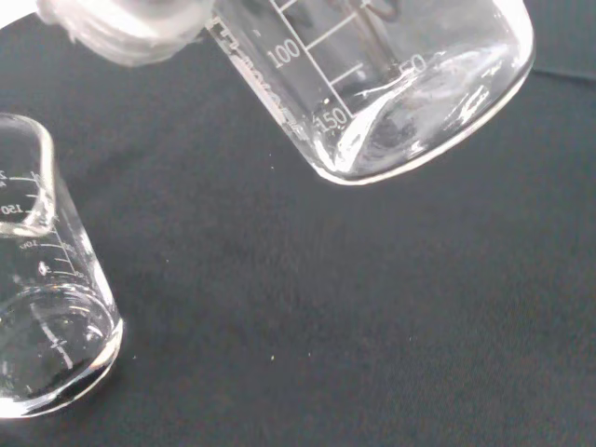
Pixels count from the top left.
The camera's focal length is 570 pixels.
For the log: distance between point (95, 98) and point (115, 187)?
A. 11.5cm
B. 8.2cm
A.
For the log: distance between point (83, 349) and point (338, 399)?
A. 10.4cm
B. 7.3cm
A.
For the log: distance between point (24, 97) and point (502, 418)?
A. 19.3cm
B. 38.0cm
B.
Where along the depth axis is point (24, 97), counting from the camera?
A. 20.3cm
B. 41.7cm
B.
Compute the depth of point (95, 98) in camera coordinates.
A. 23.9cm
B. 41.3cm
B.
